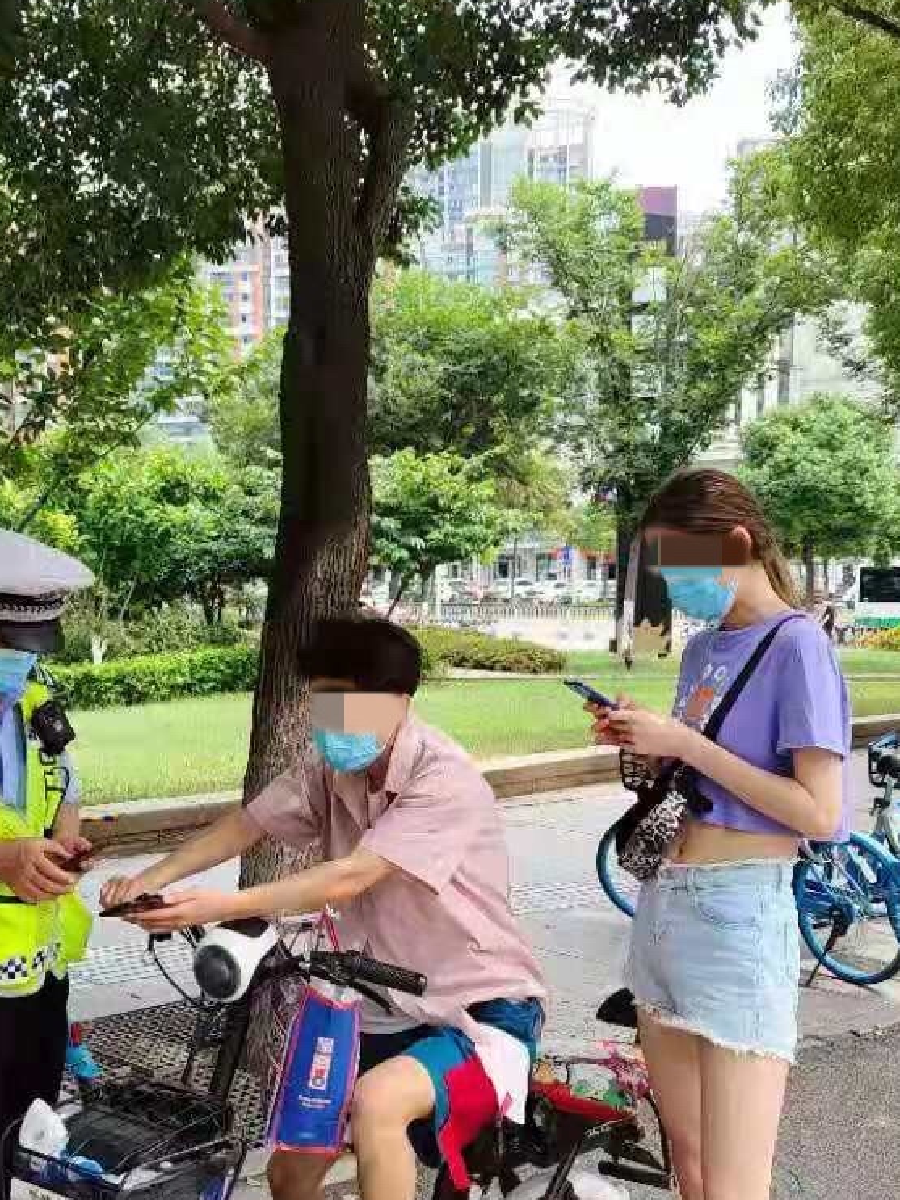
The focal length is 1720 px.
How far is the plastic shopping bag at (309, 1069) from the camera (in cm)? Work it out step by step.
Endpoints: (333, 986), (302, 1153)
Real span: about 31.2 cm
Span in pixels = sqrt((333 - 302)^2 + (1153 - 986)^2) = 170 px
Depth = focal length * real span / span in pixels = 1720 * 31.2 / 170 = 315.7 cm
